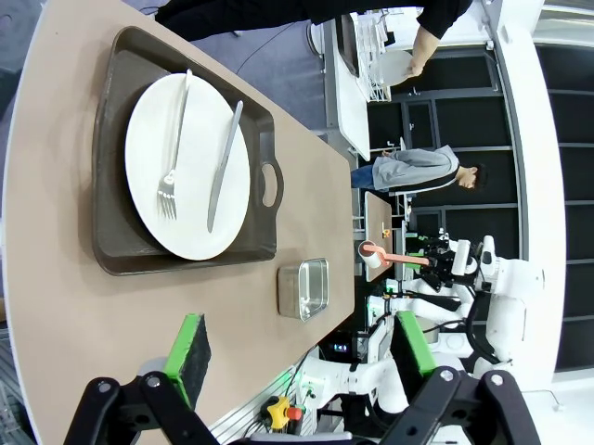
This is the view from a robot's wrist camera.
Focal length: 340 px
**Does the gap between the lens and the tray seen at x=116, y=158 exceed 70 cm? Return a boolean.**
False

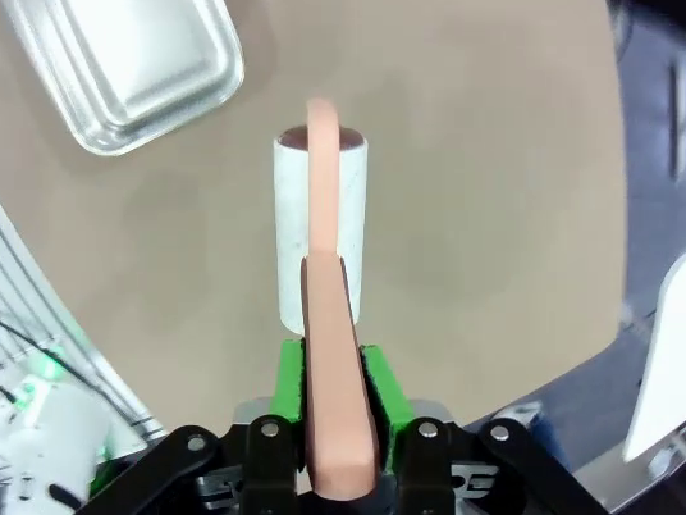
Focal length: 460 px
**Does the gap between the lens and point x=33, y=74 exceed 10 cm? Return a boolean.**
True

